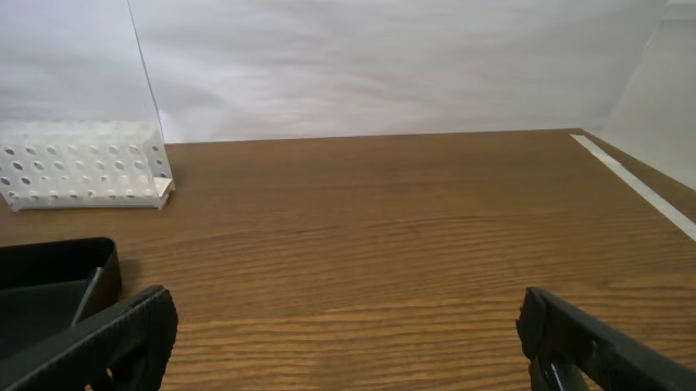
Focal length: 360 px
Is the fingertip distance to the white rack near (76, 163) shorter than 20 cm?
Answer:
No.
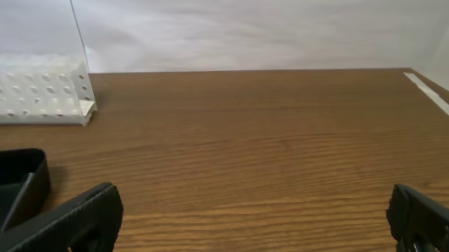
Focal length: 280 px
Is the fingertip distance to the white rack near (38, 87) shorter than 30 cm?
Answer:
No.
